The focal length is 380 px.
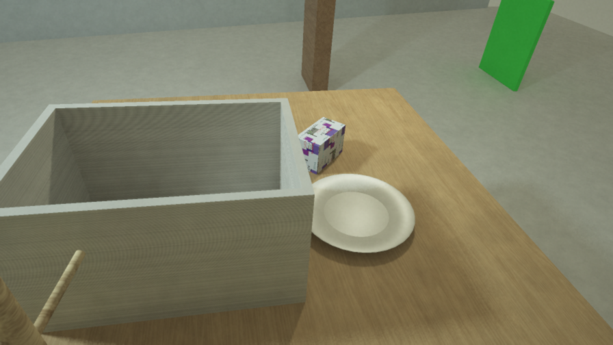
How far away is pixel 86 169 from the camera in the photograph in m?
0.663

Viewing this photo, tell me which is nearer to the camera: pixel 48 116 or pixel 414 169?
pixel 48 116

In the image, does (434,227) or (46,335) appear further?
(434,227)

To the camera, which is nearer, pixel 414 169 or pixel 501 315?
pixel 501 315

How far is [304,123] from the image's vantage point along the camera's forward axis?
1032 mm

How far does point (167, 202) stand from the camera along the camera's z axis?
43.2 centimetres

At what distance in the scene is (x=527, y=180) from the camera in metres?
2.070

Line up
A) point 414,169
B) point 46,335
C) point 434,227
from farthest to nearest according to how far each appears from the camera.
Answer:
point 414,169
point 434,227
point 46,335

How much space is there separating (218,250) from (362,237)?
0.303 metres

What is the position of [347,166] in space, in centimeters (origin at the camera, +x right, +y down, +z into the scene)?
(9.7, -1.4, 88.2)

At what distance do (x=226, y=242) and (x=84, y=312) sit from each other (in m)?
0.229

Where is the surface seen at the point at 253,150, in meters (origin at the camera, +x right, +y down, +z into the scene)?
(-0.098, -0.040, 0.698)

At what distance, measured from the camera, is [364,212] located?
0.754 meters

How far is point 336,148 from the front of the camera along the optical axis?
0.889m

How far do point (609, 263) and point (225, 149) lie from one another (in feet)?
5.810

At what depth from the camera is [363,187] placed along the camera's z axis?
81.0 centimetres

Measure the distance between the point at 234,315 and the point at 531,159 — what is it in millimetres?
2225

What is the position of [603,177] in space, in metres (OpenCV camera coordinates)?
(1.675, 0.029, 2.129)

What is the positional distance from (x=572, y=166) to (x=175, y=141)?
2.357 metres

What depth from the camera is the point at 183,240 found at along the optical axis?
46.6 cm

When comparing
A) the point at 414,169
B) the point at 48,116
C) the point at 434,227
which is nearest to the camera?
the point at 48,116

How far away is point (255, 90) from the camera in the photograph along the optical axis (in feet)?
9.151

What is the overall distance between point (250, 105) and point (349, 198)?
0.951ft
